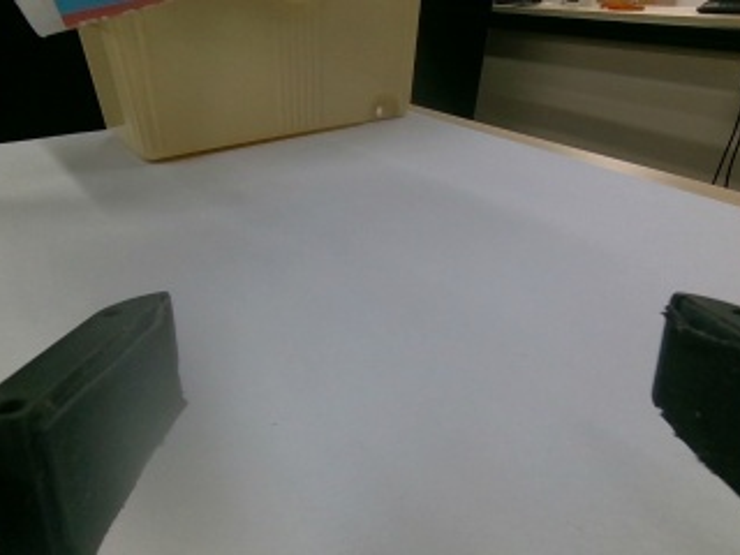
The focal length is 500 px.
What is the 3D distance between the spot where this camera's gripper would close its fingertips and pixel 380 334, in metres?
0.143

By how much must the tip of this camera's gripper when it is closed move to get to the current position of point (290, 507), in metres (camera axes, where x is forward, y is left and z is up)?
(0.059, 0.036, -0.072)

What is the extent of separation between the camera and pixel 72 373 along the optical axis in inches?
2.55

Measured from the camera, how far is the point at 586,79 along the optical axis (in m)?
1.461

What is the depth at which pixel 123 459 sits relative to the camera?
73 millimetres

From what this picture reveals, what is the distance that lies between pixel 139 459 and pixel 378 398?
0.144m

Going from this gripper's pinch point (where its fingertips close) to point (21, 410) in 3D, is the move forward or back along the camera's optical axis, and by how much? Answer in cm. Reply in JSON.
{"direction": "back", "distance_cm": 5.4}

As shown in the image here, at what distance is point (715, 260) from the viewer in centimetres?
31.8

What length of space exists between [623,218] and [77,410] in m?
0.388

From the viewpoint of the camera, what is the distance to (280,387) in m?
0.221

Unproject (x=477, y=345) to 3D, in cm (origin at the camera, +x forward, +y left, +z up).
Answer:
(24.5, -5.2, -3.3)

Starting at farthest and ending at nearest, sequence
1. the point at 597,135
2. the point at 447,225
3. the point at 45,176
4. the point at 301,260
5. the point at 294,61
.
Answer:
1. the point at 597,135
2. the point at 294,61
3. the point at 45,176
4. the point at 447,225
5. the point at 301,260

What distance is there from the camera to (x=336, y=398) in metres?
0.215

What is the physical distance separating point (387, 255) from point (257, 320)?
0.325 feet

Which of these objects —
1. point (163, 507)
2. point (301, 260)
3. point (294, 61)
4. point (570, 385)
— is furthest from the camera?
point (294, 61)

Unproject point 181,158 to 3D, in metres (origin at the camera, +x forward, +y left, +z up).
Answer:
(0.491, 0.184, 0.117)

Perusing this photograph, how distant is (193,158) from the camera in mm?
491

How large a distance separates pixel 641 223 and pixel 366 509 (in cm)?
30.3

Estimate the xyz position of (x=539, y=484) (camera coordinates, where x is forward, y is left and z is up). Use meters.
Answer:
(0.178, -0.061, -0.074)

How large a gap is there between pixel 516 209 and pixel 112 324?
1.149ft

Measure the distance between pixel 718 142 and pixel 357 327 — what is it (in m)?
1.439

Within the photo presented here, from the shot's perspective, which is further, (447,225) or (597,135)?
(597,135)

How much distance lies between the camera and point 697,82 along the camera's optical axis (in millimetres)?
1279

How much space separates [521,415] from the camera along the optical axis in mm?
207

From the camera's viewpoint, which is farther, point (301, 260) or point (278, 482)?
point (301, 260)

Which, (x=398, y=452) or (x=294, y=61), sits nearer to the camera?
(x=398, y=452)

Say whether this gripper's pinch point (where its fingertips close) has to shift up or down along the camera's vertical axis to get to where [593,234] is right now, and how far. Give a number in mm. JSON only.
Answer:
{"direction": "up", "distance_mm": 36}
